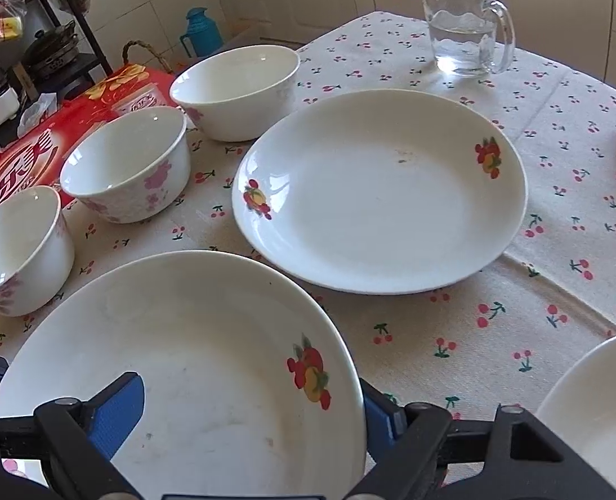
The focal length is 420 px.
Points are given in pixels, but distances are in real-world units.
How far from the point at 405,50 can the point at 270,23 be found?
141.4 cm

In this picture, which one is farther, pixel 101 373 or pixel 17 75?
pixel 17 75

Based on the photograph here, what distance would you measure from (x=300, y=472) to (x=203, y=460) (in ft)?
0.123

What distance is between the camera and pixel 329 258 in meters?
0.249

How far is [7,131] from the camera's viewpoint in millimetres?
975

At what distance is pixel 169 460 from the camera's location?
0.441 ft

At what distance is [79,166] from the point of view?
302 mm

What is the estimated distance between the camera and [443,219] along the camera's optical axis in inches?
10.10

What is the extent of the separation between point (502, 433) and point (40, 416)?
10.1 cm

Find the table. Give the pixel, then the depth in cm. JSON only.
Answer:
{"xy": [596, 238], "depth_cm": 22.6}

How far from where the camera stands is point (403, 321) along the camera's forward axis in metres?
0.215

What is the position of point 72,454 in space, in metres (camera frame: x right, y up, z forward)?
(-0.042, -0.037, 0.061)

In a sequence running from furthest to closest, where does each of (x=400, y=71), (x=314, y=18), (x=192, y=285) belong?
(x=314, y=18)
(x=400, y=71)
(x=192, y=285)

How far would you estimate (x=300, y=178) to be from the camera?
0.973 feet

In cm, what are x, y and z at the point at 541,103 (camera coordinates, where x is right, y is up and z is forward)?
(21.5, 13.4, 32.2)

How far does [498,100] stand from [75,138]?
51.8cm

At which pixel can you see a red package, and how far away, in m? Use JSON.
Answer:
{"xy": [27, 159], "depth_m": 0.506}

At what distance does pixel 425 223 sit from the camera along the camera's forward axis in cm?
25.7

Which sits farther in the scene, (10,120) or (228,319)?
(10,120)
